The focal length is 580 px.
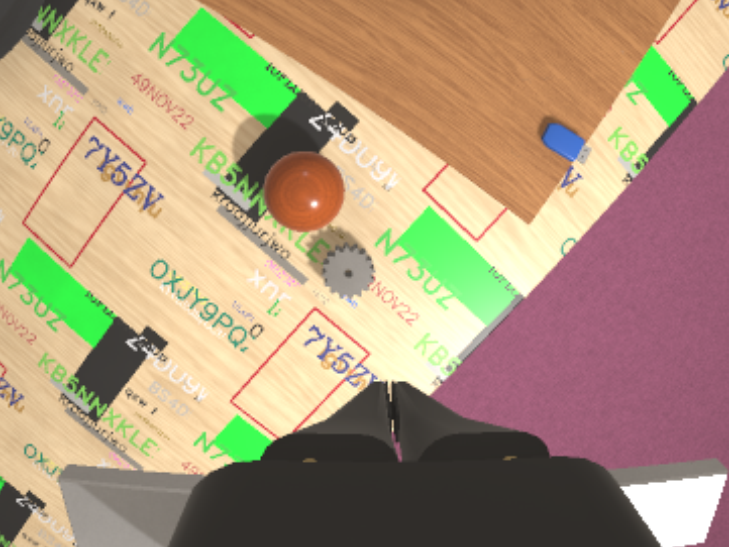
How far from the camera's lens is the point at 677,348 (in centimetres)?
146.8

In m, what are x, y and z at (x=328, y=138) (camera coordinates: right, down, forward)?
(-0.027, -0.100, 0.418)

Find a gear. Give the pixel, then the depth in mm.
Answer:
(348, 261), 417 mm

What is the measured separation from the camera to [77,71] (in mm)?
395

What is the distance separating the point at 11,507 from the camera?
475 mm

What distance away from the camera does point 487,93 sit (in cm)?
41.6

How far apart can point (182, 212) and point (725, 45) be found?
1.580ft

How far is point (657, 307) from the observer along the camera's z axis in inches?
56.58

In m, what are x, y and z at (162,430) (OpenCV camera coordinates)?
(-0.174, 0.134, 0.463)

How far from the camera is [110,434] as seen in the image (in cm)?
46.2

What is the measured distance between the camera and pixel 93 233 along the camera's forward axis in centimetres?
42.3

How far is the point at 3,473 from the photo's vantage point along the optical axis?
1.531 ft

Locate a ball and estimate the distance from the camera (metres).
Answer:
[303, 190], 0.370 metres

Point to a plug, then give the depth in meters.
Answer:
(566,142), 0.416 meters

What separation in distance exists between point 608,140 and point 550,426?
123.4cm
